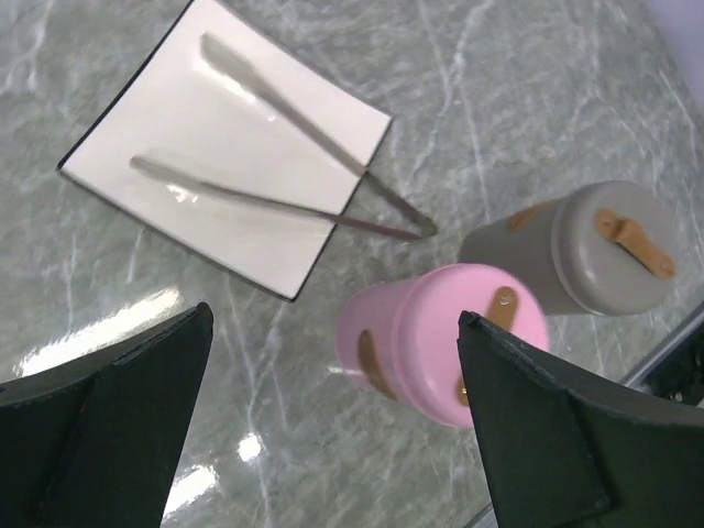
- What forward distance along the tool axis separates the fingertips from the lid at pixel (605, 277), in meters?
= 0.117
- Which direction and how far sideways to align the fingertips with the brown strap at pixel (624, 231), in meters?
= 0.203 right
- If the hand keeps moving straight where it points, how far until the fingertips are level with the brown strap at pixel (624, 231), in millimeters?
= 139
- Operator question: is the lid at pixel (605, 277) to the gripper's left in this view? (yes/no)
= No
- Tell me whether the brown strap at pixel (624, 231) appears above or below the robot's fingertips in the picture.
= Above
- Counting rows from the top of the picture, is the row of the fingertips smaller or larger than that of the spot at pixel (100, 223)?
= Larger
